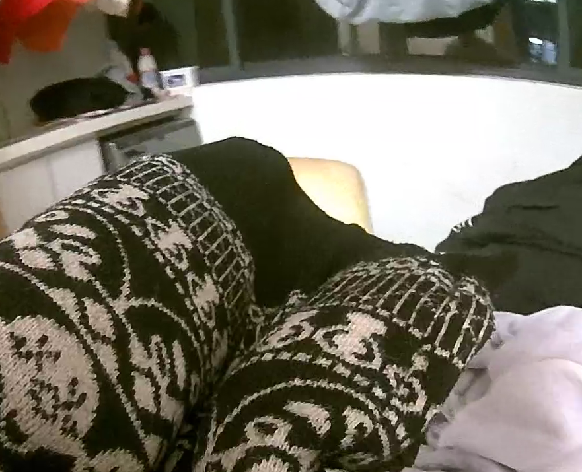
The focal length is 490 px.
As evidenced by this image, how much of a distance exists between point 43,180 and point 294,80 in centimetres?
116.9

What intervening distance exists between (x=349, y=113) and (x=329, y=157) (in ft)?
0.751

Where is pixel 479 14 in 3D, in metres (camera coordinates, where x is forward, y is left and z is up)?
(1.827, -0.793, 0.962)

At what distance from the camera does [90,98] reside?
1.975 metres

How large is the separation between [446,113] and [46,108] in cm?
168.9

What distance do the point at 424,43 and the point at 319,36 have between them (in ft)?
1.578

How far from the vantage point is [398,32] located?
2025 millimetres

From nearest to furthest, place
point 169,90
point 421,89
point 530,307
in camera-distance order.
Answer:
point 530,307 → point 421,89 → point 169,90

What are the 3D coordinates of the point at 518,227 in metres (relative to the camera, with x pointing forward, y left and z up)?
(0.622, -0.308, 0.023)

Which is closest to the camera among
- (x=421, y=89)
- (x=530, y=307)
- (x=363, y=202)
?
(x=530, y=307)

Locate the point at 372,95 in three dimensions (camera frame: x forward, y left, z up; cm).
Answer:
(209.7, -35.9, 62.7)

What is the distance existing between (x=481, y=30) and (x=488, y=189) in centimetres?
69.6

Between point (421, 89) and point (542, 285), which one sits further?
point (421, 89)

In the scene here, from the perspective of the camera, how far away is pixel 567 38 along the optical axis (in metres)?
1.752

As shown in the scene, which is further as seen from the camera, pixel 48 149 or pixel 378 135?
pixel 378 135

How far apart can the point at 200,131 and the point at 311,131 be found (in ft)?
1.823

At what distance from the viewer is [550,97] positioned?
5.937ft

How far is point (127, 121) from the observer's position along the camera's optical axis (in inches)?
78.14

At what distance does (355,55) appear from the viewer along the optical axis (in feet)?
7.060

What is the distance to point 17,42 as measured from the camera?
1.692 m

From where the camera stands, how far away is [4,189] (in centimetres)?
149.8

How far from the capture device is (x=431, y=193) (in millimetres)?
2146

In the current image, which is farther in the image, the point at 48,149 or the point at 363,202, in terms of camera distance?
the point at 48,149
